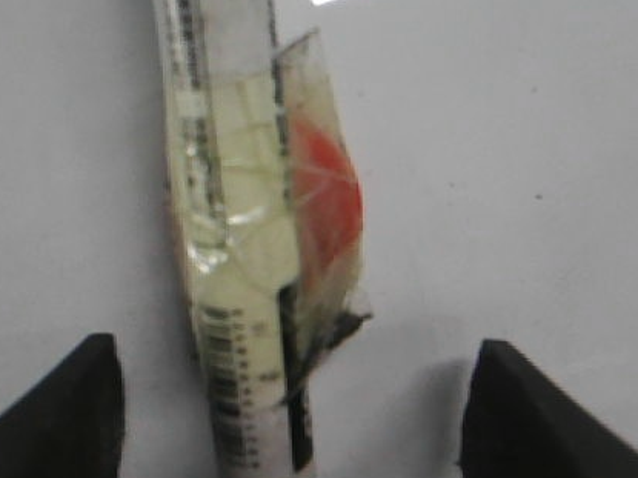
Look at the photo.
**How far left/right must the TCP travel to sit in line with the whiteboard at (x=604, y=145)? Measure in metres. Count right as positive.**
0.052

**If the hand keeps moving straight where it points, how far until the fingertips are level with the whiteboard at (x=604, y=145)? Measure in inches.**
0.9

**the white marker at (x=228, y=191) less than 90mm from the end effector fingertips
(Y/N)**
Y

